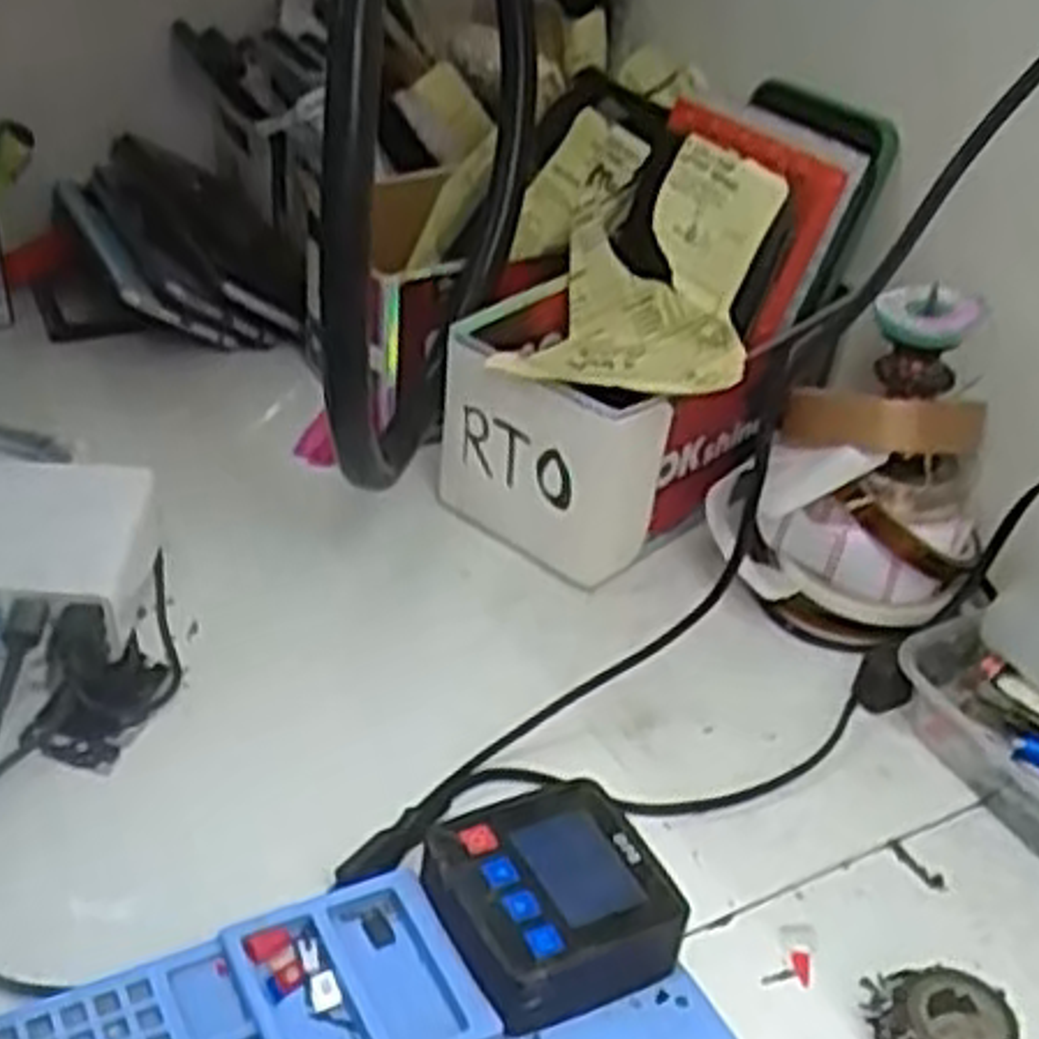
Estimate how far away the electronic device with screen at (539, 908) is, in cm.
43.8
